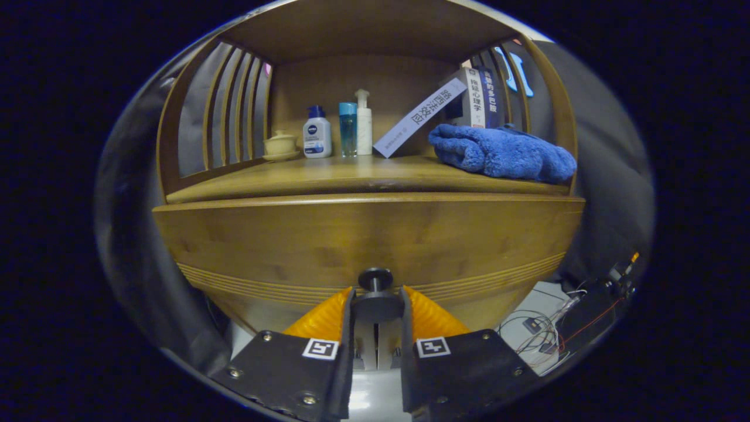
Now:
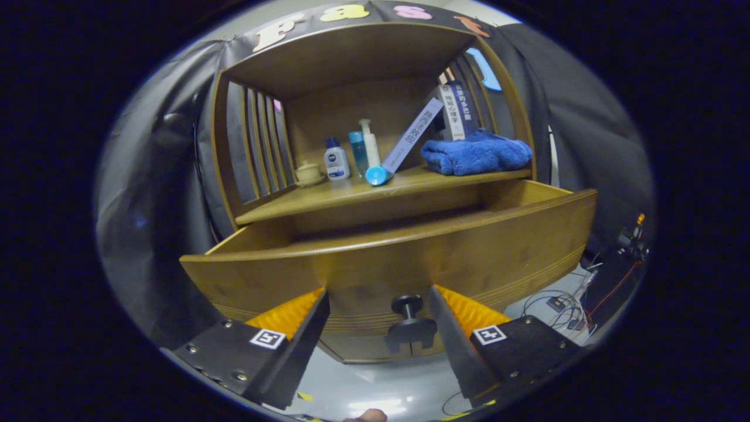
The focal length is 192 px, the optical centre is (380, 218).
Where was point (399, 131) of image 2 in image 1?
[403, 110]
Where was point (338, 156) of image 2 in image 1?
[321, 129]
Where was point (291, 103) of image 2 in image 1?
[283, 67]
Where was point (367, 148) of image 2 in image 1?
[359, 124]
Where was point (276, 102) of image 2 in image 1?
[267, 65]
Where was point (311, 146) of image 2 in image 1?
[293, 115]
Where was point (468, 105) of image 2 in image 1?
[496, 95]
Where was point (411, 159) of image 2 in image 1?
[412, 144]
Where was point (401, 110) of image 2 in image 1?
[409, 89]
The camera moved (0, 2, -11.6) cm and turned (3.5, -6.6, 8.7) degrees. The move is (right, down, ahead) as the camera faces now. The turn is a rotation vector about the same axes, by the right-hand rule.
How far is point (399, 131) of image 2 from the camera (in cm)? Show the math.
Same point in image 1: (403, 110)
Lens distortion: too large to triangulate
Depth by eye ≈ 55.9 cm
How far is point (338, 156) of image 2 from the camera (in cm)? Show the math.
Same point in image 1: (321, 129)
Lens distortion: too large to triangulate
Depth by eye ≈ 49.0 cm
